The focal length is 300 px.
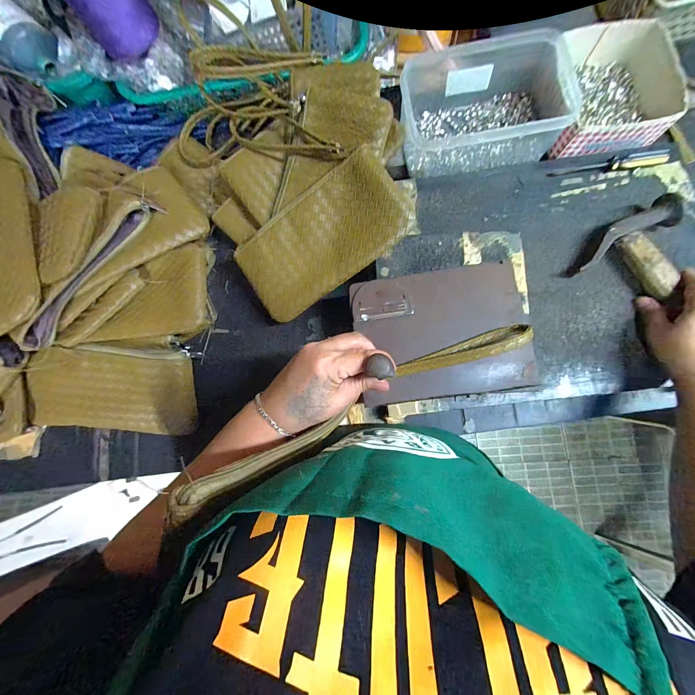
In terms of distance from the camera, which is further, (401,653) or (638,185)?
(638,185)

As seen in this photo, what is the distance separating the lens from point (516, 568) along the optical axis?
0.495ft

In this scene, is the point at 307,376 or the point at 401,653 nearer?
the point at 401,653

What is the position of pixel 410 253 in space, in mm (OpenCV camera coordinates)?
(73, -108, 352)

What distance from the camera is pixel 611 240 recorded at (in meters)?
0.35

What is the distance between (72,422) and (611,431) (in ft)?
4.71

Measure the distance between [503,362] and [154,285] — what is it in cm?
41.0

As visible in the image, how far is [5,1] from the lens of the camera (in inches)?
14.73

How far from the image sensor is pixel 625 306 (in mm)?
361

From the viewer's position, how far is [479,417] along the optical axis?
37.5 centimetres

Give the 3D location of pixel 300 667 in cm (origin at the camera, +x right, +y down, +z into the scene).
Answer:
(-1.9, 12.8, 12.2)

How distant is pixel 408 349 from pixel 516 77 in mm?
428

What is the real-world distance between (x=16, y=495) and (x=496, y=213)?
106.5cm

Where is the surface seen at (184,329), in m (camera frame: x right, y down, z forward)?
(-0.191, -0.021, 0.357)

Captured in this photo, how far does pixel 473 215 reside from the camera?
39.3 cm

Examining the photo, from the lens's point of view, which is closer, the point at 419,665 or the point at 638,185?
the point at 419,665

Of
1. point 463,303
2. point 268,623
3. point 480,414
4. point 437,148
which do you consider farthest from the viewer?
point 437,148

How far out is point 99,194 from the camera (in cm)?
34.4

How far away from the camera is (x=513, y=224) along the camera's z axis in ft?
1.27

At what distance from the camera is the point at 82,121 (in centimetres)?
37.9

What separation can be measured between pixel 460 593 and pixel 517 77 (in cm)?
59.6

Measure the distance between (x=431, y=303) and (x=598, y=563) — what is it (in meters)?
0.23

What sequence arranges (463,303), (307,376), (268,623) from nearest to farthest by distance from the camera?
(268,623), (307,376), (463,303)
